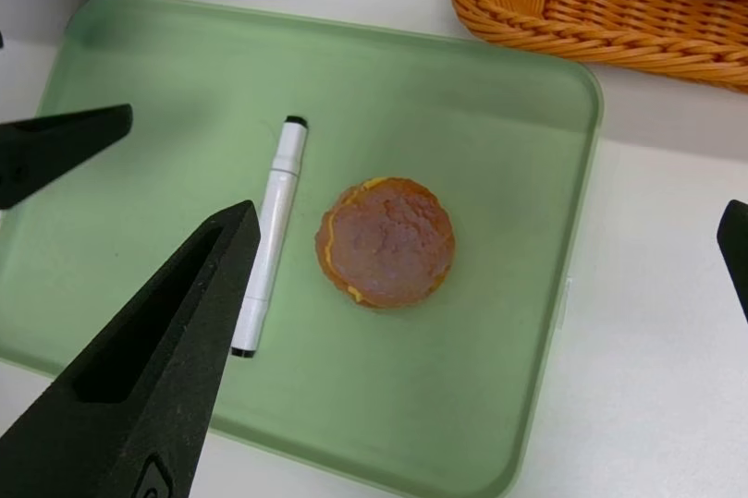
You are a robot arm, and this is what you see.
**Width across the bun at (386, 241), please. I need it in inches. Leave out the unit.**
2.9

**Tell me the distance from the viewpoint to the bun at (386, 241). I need it in inches. Leave out the unit.**
12.3

